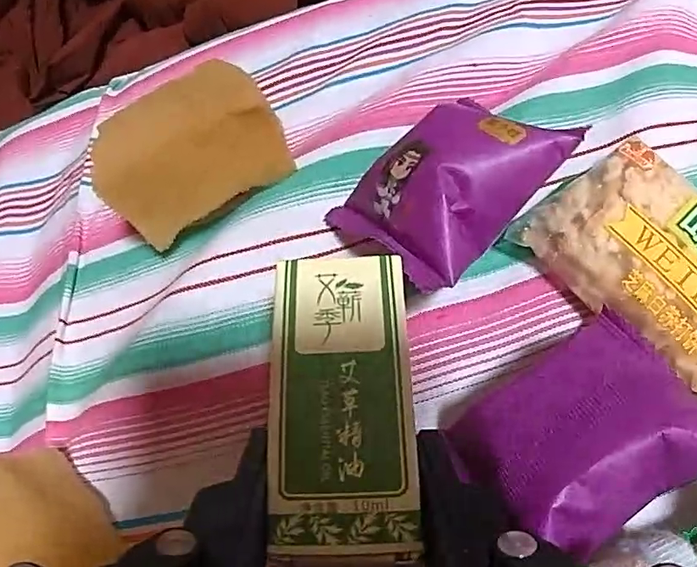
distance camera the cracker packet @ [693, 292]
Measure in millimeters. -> 115 mm
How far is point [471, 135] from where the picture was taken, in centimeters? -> 13.6 cm
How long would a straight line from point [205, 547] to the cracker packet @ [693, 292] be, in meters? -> 0.127 m
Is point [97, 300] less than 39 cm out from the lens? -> yep
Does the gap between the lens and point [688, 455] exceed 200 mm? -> nope
